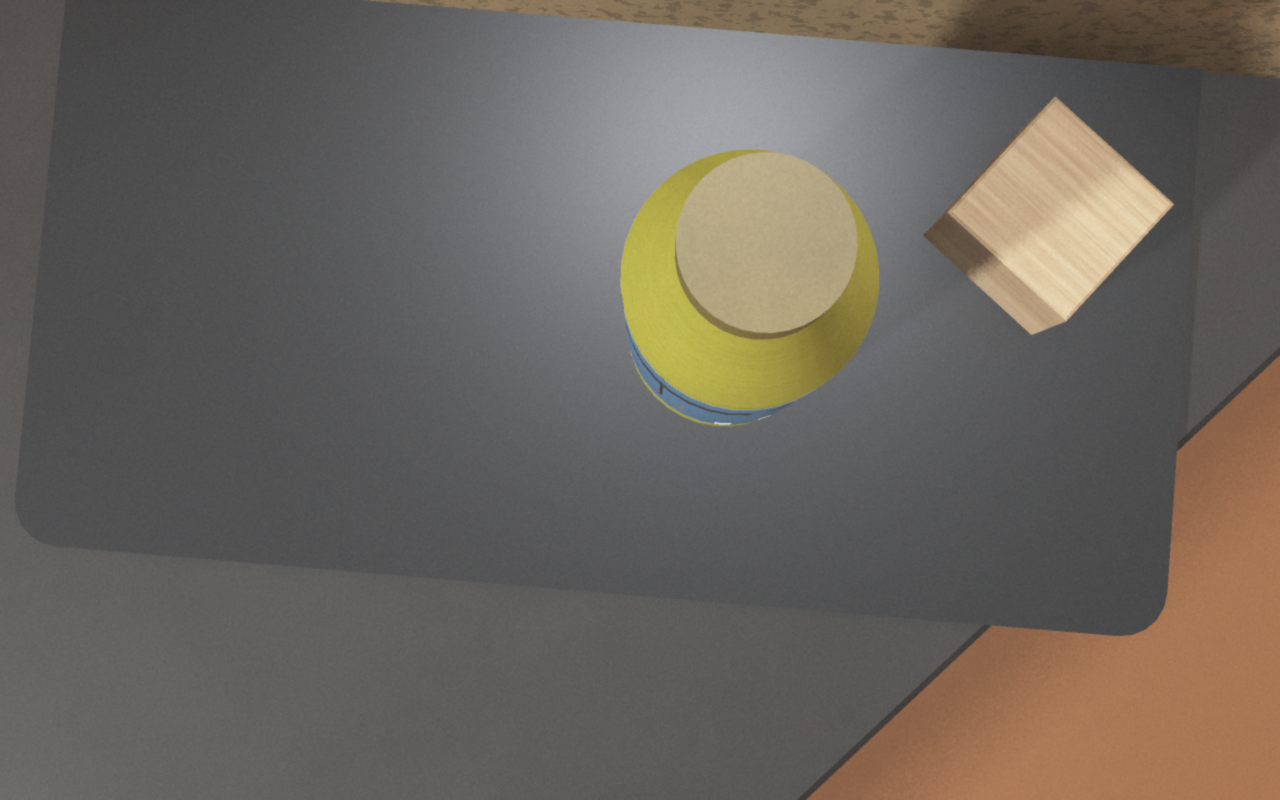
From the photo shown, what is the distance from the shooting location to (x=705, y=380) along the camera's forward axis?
0.316 meters

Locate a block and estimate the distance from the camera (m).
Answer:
(1048, 219), 0.394 m

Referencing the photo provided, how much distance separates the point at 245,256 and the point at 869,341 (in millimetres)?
162

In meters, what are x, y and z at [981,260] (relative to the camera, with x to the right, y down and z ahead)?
(0.083, -0.034, 0.407)

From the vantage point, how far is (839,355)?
318 millimetres

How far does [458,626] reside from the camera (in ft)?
1.413

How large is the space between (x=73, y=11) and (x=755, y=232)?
241mm

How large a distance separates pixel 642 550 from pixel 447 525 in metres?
0.050

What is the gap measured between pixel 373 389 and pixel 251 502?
4.2 cm

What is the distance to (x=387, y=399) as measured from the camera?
43.1 centimetres

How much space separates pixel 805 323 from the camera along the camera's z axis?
277 millimetres

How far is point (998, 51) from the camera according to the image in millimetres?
434

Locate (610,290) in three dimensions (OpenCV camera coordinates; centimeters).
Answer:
(-0.8, -2.8, 43.2)

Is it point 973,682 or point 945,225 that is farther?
point 973,682

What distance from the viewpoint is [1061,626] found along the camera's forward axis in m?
0.427

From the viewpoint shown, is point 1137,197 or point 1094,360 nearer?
point 1137,197

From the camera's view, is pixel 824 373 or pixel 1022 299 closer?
pixel 824 373

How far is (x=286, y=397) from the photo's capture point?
16.97 inches
